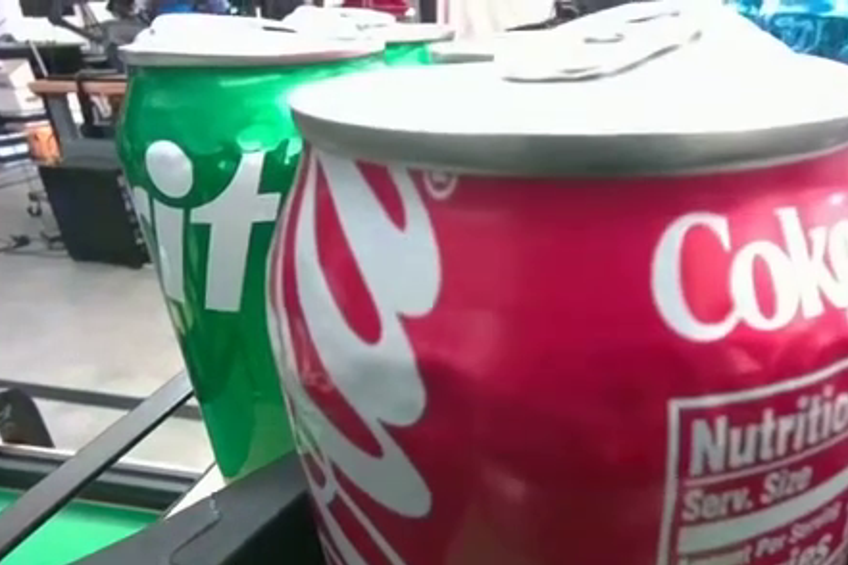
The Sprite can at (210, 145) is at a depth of 116 millimeters.
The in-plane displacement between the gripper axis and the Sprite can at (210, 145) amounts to 68 millimeters left and 49 millimeters up.
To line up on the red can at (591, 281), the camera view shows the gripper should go up.
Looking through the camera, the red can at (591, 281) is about 44 millimeters away.
